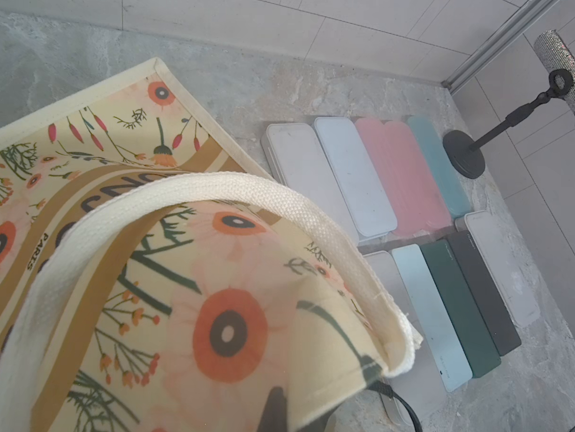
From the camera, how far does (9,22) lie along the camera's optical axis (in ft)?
1.287

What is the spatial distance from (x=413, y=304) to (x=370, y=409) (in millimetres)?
155

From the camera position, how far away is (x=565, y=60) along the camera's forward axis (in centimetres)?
54.7

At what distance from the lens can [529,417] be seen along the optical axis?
504 millimetres

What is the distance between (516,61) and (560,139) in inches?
7.60

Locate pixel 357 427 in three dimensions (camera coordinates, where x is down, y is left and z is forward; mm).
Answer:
(236, -84, 378)

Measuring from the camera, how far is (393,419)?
0.402 metres

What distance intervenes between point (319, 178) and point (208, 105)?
0.629ft

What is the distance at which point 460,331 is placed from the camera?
0.487 m

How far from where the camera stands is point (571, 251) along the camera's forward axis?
68.6cm

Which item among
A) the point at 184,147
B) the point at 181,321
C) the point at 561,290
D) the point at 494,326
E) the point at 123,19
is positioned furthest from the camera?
the point at 561,290

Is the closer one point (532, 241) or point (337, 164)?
point (337, 164)

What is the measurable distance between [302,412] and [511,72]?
90.8 centimetres

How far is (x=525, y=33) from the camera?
27.86 inches

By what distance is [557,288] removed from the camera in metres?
0.712

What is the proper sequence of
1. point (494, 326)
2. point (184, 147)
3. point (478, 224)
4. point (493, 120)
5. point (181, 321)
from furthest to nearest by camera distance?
1. point (493, 120)
2. point (478, 224)
3. point (494, 326)
4. point (184, 147)
5. point (181, 321)

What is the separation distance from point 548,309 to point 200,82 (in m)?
0.772

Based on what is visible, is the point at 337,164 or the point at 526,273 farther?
the point at 526,273

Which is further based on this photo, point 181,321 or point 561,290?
point 561,290

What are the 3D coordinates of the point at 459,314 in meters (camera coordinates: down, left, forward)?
(0.146, -0.272, 0.498)

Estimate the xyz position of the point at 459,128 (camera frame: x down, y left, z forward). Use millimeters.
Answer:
(-198, -417, 767)

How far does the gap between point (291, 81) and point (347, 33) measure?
0.503 feet

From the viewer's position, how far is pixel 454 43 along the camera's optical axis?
0.730 m
